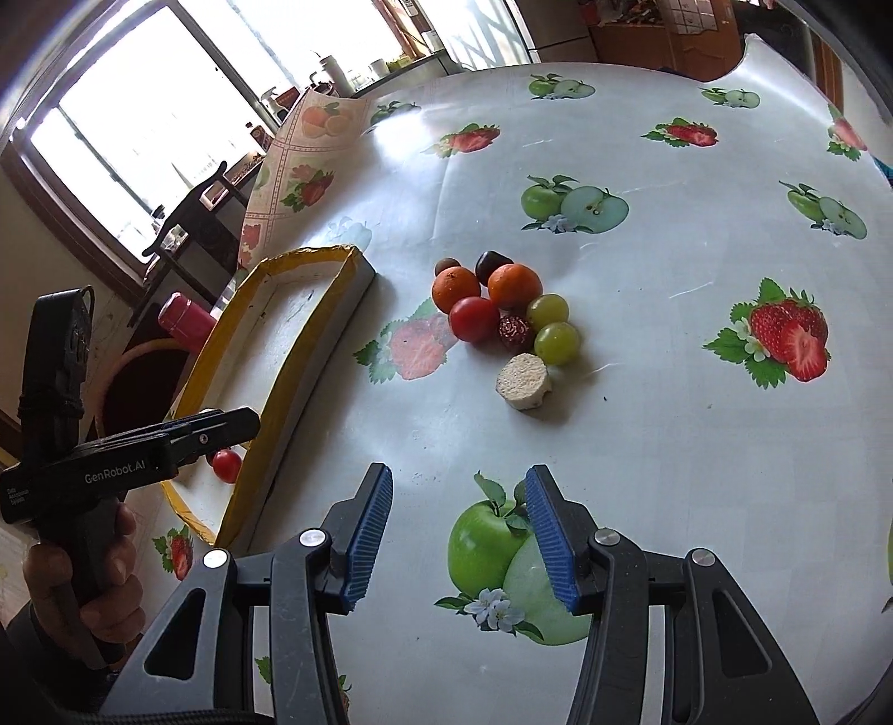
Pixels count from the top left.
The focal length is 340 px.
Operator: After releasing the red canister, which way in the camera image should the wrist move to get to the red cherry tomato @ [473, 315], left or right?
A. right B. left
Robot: A.
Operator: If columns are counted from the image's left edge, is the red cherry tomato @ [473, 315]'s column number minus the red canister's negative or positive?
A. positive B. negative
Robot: A.
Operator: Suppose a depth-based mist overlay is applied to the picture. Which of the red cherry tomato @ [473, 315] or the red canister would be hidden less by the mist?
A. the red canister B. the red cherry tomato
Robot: B.
